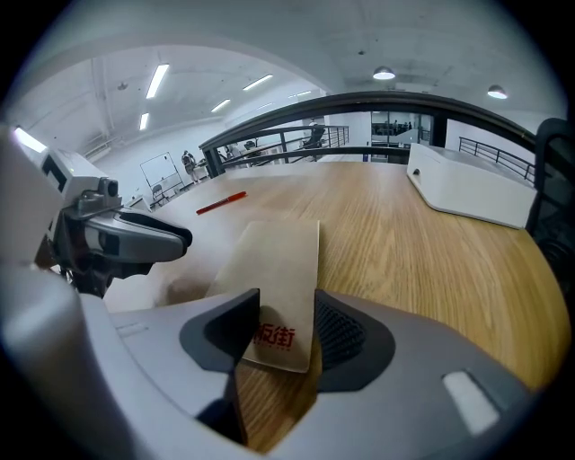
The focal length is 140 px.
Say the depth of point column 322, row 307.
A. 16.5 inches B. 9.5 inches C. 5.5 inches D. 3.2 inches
D.

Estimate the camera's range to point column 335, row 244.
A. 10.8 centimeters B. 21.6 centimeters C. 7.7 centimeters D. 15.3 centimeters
D.

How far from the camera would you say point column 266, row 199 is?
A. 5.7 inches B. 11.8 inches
B.

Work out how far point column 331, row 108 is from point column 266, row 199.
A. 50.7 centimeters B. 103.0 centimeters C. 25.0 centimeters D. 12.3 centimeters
A.

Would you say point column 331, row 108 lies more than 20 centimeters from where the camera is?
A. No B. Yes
B.

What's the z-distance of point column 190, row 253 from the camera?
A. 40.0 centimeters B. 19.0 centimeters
B.

